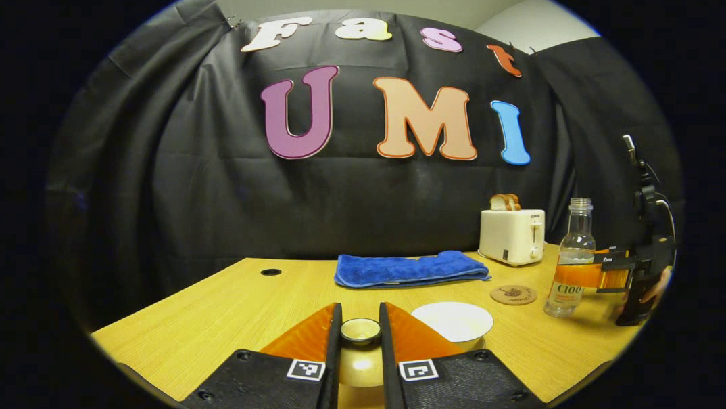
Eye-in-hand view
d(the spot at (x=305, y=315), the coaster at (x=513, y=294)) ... 350 mm.
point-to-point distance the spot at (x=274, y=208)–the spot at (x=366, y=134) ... 372 mm.
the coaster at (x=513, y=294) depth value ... 279 mm.
